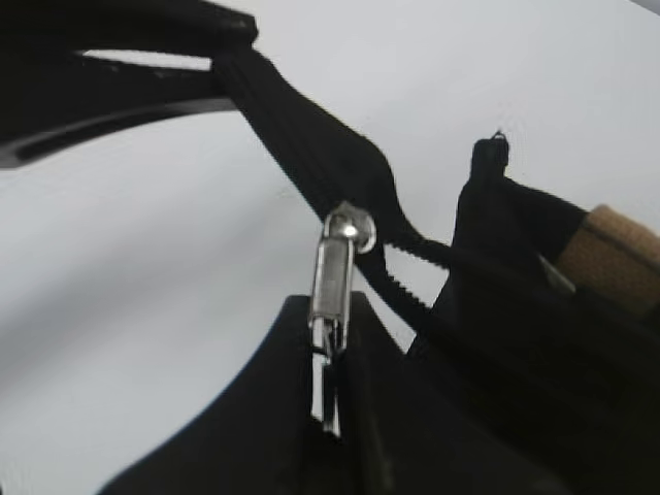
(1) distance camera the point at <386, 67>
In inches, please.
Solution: Its depth is about 16.4 in.
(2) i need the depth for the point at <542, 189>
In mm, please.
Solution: Close to 341 mm.
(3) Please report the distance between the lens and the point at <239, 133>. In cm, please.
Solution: Roughly 41.0 cm from the viewpoint.
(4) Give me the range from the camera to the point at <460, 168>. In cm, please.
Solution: Estimated at 36.0 cm.
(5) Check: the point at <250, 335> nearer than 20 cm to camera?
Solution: no
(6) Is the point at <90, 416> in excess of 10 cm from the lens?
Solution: yes
